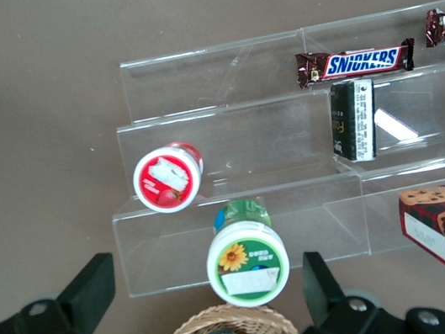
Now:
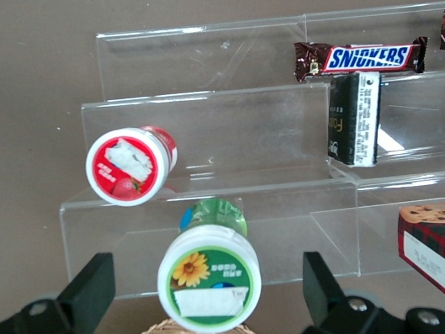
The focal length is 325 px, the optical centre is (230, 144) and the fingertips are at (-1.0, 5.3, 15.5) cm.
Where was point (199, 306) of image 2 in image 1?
[242, 285]
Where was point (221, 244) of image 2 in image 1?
[255, 235]
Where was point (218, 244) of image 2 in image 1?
[252, 236]
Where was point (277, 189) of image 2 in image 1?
[292, 187]
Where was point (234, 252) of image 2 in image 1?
[265, 241]
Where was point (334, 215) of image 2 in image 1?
[344, 204]
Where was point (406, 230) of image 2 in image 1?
[406, 212]
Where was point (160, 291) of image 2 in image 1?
[210, 277]
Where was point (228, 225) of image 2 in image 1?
[257, 220]
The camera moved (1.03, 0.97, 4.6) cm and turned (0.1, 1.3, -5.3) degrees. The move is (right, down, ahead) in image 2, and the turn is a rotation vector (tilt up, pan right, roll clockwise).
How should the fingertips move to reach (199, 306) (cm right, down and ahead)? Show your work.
In image 1: (242, 285)
Lens distortion: small
Without the rotation = (242, 285) rotated by (-0.1, -1.3, 5.3) degrees = (222, 286)
Shift in x = 222 - 199 = 23 px
Pixels from centre = 222 - 230 = -8 px
Depth = (focal length * move right - pixels from centre * move ahead) / shift = (325 * 1.03 - (-8) * 4.6) / 23 = (334.75 - (-36.8)) / 23 = 371.55 / 23 = 16.2 cm
Right of the camera = (x - centre x) * depth / focal length = (199 - 230) * 16.2 / 325 = -1.5 cm
Down from the camera = (y - centre y) * depth / focal length = (306 - 144) * 16.2 / 325 = 8.1 cm
From the fingertips = (right, down, depth) - fingertips = (-1.5, 8.1, 16.2) - (-1.0, 5.3, 15.5) = (-0.5, 2.8, 0.7) cm
Would the fingertips close on that exact spot? no
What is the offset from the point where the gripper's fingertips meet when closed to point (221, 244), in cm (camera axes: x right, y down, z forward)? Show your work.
In image 1: (255, 235)
Lens distortion: small
Without the rotation = (255, 235) rotated by (-0.1, -1.3, 5.3) degrees = (239, 237)
Shift in x = 239 - 221 = 18 px
Pixels from centre = 239 - 230 = 9 px
Depth = (focal length * move right - pixels from centre * move ahead) / shift = (325 * 1.03 - 9 * 4.6) / 18 = (334.75 - 41.4) / 18 = 293.35 / 18 = 16.3 cm
Right of the camera = (x - centre x) * depth / focal length = (221 - 230) * 16.3 / 325 = -0.5 cm
Down from the camera = (y - centre y) * depth / focal length = (244 - 144) * 16.3 / 325 = 5.0 cm
From the fingertips = (right, down, depth) - fingertips = (-0.5, 5.0, 16.3) - (-1.0, 5.3, 15.5) = (0.5, -0.3, 0.8) cm
Would the fingertips close on that exact spot? maybe
